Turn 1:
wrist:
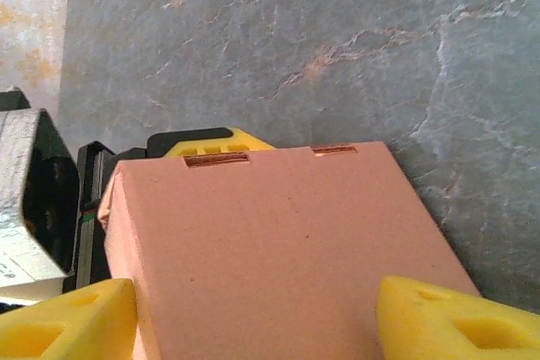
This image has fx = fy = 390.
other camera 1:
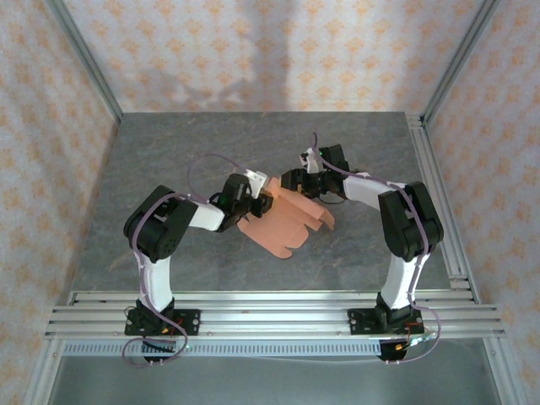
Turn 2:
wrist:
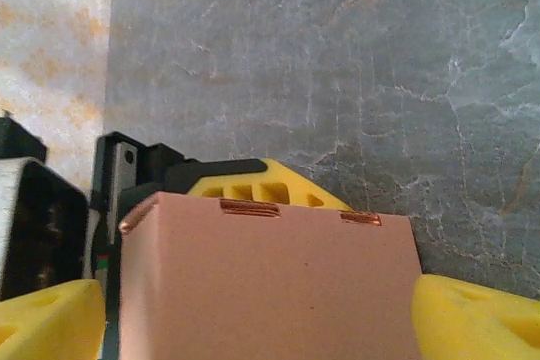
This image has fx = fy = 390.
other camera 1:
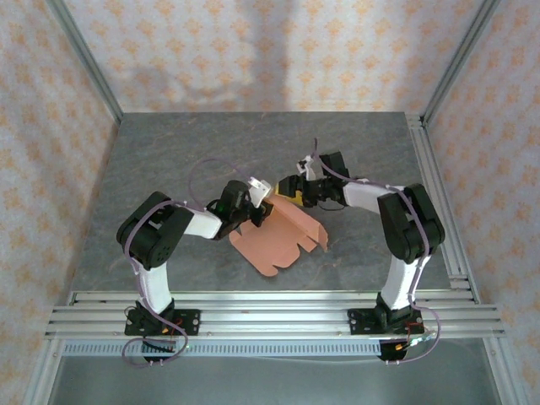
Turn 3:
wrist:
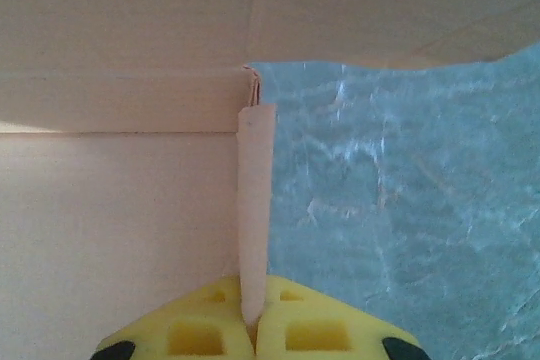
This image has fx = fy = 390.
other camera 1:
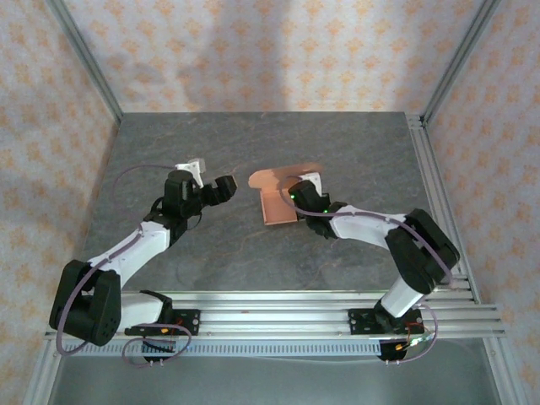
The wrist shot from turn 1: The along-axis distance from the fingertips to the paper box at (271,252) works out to 0.013 m.
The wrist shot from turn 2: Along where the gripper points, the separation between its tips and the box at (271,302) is 0.006 m.
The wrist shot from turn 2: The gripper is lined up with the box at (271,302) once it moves 0.004 m right and 0.009 m down.
